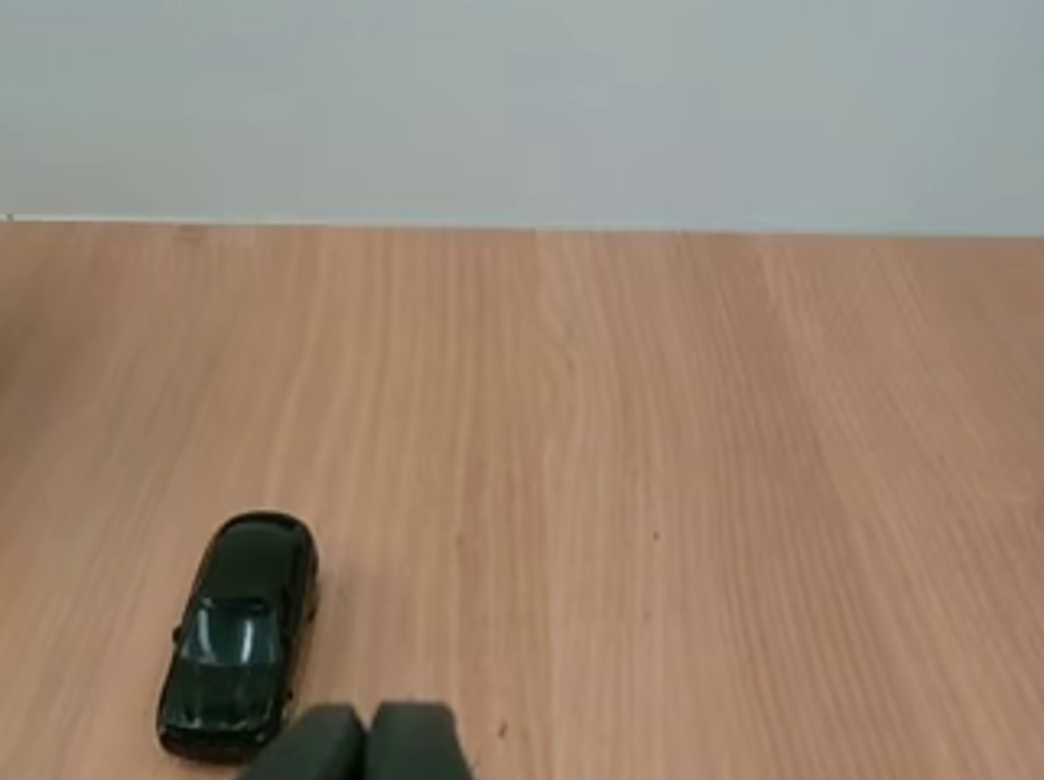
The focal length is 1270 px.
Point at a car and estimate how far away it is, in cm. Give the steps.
Pixel: (242, 635)
Opposite edges: (179, 623), (299, 651)
Size in pixels = √((299 − 179)² + (651 − 623)²) = 123 px
Physical size ≈ 2.8 cm
Distance from the camera = focal length × physical size ÷ size in pixels = 1270 × 2.8 ÷ 123 = 28.9 cm
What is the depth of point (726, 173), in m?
0.47
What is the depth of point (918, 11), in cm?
43.9
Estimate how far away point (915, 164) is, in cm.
47.2
